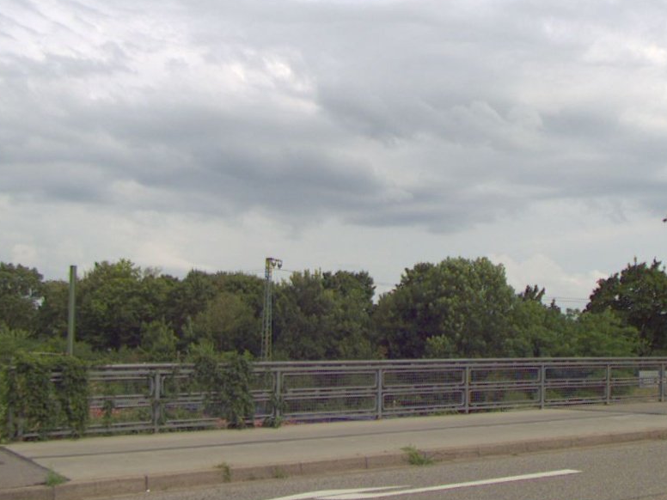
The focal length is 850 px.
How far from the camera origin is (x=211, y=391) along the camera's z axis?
527 inches

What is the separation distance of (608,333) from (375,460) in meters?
71.2

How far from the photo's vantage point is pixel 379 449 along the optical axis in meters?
11.0

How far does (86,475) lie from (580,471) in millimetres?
5717

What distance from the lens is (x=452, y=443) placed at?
464 inches

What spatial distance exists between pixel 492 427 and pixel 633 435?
230 cm

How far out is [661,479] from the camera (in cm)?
942

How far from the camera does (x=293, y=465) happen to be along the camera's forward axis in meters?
10.1

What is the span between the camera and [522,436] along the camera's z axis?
12.6 metres

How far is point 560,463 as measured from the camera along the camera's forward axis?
10761 mm

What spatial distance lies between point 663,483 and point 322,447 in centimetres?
425

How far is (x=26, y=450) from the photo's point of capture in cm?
1057

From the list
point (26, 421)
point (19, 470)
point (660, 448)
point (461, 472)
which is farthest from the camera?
point (660, 448)

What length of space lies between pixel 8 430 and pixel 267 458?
3973 mm

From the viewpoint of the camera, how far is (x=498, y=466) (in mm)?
10643

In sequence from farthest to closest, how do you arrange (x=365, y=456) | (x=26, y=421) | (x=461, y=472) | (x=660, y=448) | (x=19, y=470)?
(x=660, y=448) > (x=26, y=421) > (x=365, y=456) > (x=461, y=472) > (x=19, y=470)

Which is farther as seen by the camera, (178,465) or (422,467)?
(422,467)

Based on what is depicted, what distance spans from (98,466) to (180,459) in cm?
103

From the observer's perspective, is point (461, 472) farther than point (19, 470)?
Yes

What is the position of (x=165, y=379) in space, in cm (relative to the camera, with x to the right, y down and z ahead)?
(-261, 193, 1301)

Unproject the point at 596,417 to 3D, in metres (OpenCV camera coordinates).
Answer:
(4.75, 2.94, 15.46)

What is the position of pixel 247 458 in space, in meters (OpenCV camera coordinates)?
(-1.05, 2.43, 10.15)

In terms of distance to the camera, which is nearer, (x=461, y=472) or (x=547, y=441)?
(x=461, y=472)
